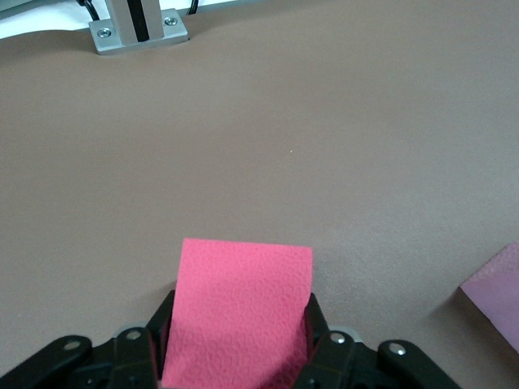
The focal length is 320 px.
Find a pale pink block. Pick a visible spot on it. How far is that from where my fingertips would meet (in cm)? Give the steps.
Where the fingertips would meet: pixel (242, 316), depth ≈ 16.4 cm
Pale pink block: pixel (237, 334), depth ≈ 13.2 cm
Ahead = object depth - fingertip depth = 13.2 - 16.4 = -3.2 cm
Right of the fingertips ≈ 0.0 cm
Down from the fingertips ≈ -0.5 cm
Distance = √(ahead² + right² + down²) = √((-3.2)² + 0.0² + (-0.5)²) = 3.2 cm
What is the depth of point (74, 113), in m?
0.24
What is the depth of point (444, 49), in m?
0.33
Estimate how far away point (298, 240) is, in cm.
21.1
